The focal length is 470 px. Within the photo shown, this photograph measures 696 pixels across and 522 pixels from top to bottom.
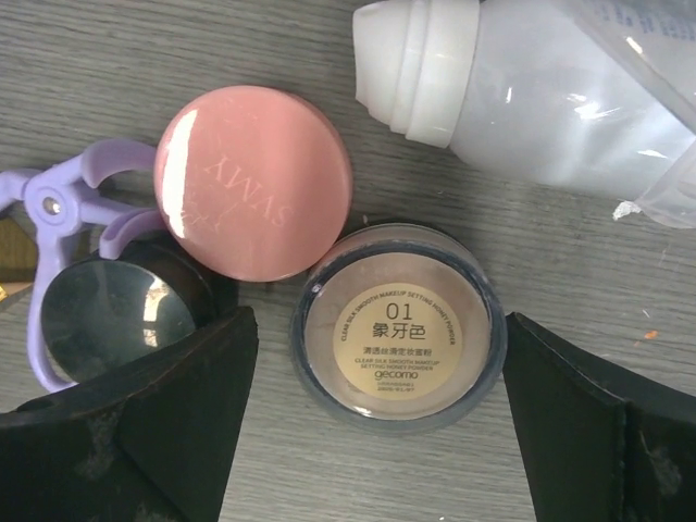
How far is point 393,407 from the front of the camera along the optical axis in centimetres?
14.0

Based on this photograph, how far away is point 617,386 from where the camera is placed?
8.2 cm

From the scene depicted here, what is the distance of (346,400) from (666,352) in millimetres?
112

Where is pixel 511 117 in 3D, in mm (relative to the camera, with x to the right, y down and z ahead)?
(36, -31, 101)

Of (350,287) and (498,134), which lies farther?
(350,287)

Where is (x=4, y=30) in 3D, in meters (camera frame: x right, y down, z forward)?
(-0.098, -0.066, 0.143)

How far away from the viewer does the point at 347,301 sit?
0.132 meters

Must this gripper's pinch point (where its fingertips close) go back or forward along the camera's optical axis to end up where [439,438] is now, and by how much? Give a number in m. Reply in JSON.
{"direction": "forward", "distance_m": 0.024}

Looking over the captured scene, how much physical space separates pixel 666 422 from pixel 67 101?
0.555 ft

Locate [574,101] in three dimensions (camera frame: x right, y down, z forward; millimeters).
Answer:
(48, -34, 96)

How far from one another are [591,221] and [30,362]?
7.48 inches

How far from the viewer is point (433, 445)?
174mm

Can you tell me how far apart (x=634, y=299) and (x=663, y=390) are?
3.14 inches

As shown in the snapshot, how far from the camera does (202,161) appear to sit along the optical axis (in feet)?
0.431

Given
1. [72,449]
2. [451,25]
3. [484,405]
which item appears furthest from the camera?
[484,405]

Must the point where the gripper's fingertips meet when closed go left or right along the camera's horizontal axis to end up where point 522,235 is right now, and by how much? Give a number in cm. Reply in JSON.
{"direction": "right", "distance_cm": 4.7}

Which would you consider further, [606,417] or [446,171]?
[446,171]

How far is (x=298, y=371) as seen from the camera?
144mm

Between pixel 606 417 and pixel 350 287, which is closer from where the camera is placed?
pixel 606 417

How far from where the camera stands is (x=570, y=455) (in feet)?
0.296

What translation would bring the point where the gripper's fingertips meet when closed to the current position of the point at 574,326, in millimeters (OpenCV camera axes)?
(68, 3, 5)

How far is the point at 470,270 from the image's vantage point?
0.421ft

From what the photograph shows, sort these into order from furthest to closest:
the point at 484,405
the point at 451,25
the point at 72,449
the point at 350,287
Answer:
the point at 484,405 → the point at 350,287 → the point at 451,25 → the point at 72,449

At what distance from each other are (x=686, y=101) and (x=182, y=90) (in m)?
0.131

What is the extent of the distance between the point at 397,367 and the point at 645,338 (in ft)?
0.294

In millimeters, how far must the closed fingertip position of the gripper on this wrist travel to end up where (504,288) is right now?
44

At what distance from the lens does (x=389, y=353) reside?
0.135 m
